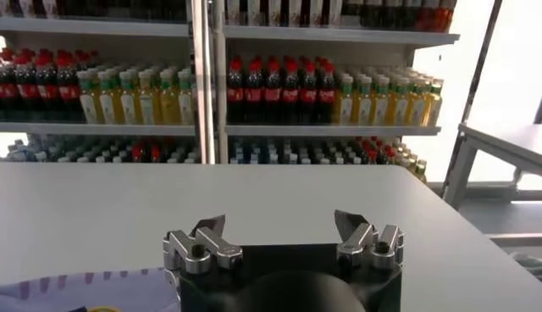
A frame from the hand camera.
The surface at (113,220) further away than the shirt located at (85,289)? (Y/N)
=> Y
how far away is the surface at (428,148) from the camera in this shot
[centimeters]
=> That's 168.0 centimeters.
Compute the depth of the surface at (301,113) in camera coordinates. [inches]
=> The depth is 43.8 inches.
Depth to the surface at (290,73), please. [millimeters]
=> Close to 1058 millimeters.
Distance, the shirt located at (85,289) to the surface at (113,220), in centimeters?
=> 12.8 centimeters
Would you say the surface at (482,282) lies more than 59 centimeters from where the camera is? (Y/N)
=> N
